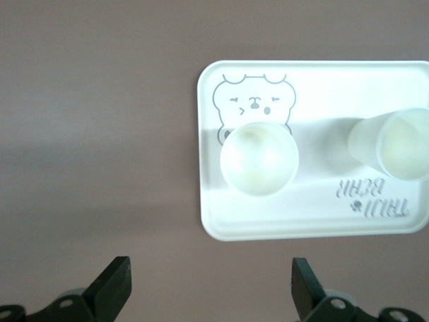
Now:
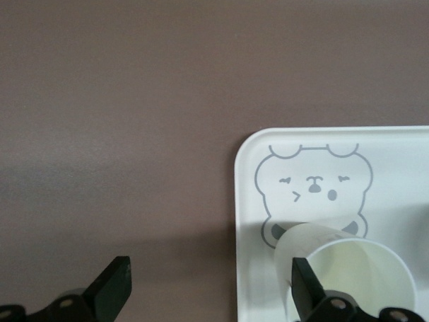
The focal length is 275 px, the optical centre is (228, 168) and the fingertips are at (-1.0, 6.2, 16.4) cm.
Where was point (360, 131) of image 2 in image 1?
[288, 64]
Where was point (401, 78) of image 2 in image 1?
[319, 26]
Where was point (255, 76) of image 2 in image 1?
[212, 22]
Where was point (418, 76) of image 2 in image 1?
[331, 24]
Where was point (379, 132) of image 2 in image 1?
[301, 65]
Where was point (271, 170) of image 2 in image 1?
[224, 92]
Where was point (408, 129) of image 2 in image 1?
[320, 63]
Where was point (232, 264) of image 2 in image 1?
[196, 157]
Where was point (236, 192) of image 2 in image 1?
[198, 106]
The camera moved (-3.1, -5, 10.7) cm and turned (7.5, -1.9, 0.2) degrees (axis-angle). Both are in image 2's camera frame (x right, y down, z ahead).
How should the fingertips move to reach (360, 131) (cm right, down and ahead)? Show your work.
Match in image 1: (288, 64)
Lens distortion: small
Corrected for the turn = (288, 64) rotated by (-7.5, 1.9, -0.2) degrees = (295, 103)
Disparity in x = 295 - 360 = -65 px
Pixels from centre = 295 - 228 = 67 px
Depth = (focal length * move right - pixels from centre * move ahead) / disparity = (275 * (-3.1) - 67 * 10.7) / (-65) = (-852.5 - 716.9) / (-65) = -1569.4 / (-65) = 24.1 cm
Right of the camera = (x - centre x) * depth / focal length = (360 - 228) * 24.1 / 275 = 11.6 cm
Down from the camera = (y - centre y) * depth / focal length = (131 - 168) * 24.1 / 275 = -3.2 cm
Offset = (right, down, depth) - fingertips = (11.6, -3.2, 24.1) - (-1.0, 6.2, 16.4) = (12.6, -9.4, 7.7) cm
Between the fingers? no
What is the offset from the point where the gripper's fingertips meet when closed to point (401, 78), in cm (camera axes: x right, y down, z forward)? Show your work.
Match in image 1: (319, 26)
Lens distortion: small
Corrected for the turn = (319, 26) rotated by (-7.5, 1.9, -0.2) degrees = (323, 67)
Disparity in x = 323 - 401 = -78 px
Pixels from centre = 323 - 228 = 95 px
Depth = (focal length * move right - pixels from centre * move ahead) / disparity = (275 * (-3.1) - 95 * 10.7) / (-78) = (-852.5 - 1016.5) / (-78) = -1869 / (-78) = 24.0 cm
Right of the camera ≈ 15.3 cm
Down from the camera ≈ -7.9 cm
Offset = (right, down, depth) - fingertips = (15.3, -7.9, 24.0) - (-1.0, 6.2, 16.4) = (16.3, -14.1, 7.6) cm
Between the fingers? no
